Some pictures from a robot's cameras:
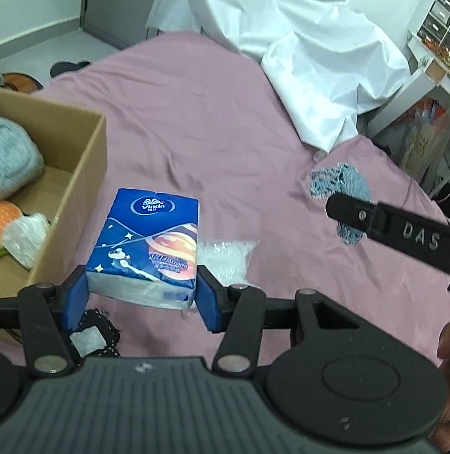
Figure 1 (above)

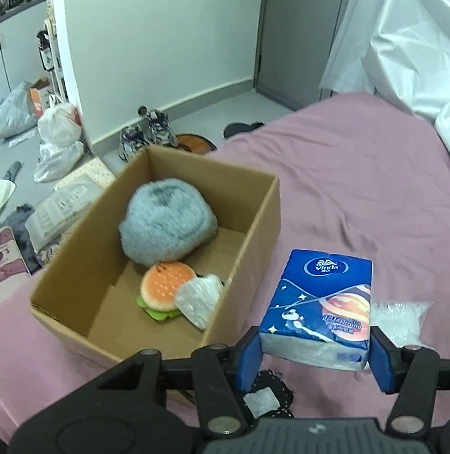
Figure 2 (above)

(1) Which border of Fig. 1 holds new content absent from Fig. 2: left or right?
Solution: Right
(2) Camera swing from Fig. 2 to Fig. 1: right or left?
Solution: Right
